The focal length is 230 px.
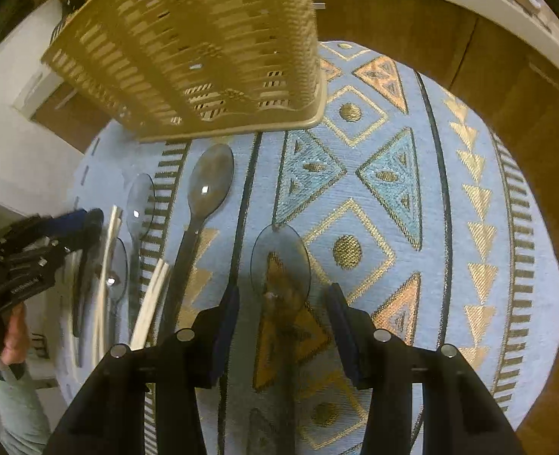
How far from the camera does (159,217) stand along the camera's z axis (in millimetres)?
163

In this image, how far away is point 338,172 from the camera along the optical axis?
0.141 metres

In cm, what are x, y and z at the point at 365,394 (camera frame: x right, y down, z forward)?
(5.0, 9.7, 10.4)

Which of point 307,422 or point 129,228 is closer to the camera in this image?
point 307,422

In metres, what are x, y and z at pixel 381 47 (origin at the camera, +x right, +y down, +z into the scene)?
(0.150, -0.272, 0.249)

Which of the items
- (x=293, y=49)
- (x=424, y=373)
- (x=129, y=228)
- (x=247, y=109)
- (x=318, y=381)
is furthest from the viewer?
(x=129, y=228)

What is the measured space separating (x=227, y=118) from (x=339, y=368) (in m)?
0.178

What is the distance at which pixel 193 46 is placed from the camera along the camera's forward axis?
88 millimetres

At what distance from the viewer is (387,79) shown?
0.502 ft

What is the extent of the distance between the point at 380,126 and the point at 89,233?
0.851 ft

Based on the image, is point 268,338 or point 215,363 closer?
point 215,363

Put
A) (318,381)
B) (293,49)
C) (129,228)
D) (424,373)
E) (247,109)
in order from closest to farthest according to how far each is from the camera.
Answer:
(424,373) → (293,49) → (318,381) → (247,109) → (129,228)

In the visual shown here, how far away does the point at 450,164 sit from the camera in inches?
4.94

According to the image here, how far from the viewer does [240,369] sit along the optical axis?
0.405 feet

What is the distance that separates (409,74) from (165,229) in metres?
0.241

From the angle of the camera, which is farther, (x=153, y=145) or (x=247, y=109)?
(x=153, y=145)

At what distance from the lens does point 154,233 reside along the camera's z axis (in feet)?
0.526

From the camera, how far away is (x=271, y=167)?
0.152 meters

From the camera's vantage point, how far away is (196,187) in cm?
16.1

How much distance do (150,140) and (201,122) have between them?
7.0 centimetres

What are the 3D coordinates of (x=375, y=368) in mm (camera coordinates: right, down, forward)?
(33, 48, 65)

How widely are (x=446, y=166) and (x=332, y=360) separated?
14.5cm
